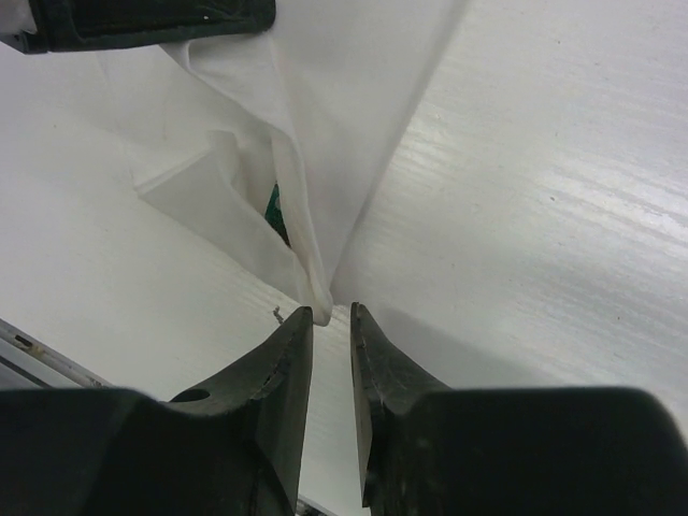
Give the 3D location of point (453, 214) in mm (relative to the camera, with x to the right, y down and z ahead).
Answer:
(41, -18, 161)

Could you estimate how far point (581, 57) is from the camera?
0.14 m

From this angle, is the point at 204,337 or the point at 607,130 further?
the point at 204,337

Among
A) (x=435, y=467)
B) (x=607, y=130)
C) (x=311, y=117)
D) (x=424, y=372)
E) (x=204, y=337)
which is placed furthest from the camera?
(x=204, y=337)

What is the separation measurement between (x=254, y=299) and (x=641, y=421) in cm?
16.8

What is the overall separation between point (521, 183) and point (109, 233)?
0.19 meters

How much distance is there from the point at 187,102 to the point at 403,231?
0.366 ft

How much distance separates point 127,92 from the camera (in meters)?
0.20

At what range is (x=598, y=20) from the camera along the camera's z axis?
142 millimetres

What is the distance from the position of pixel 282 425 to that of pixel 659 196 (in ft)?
0.47

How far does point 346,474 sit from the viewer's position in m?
0.18

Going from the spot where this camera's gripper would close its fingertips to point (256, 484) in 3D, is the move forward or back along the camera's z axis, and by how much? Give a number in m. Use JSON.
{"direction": "back", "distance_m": 0.086}

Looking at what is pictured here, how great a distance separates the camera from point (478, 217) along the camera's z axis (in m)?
0.16

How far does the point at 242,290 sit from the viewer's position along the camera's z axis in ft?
0.62

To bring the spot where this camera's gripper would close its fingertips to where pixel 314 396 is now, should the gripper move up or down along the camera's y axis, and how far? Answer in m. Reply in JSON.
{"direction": "down", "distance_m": 0.039}

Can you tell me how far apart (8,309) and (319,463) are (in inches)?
7.51

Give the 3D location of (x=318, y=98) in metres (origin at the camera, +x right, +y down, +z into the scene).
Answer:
(-0.011, -0.065, 0.170)

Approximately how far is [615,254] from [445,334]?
0.217 feet

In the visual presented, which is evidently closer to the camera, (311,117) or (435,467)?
(435,467)

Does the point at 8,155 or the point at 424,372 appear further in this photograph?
the point at 8,155

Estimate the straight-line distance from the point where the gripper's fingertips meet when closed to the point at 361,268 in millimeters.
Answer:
31

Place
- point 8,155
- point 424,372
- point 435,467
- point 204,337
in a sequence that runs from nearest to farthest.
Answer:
point 435,467, point 424,372, point 204,337, point 8,155

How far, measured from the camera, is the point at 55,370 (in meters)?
0.22

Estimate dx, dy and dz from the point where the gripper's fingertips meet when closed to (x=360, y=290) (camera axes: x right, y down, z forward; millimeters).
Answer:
(11, -7, 25)

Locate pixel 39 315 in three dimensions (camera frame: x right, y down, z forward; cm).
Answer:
(-16.4, 2.9, 22.5)

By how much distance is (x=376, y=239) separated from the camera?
0.559 feet

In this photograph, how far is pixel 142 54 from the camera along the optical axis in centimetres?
19.2
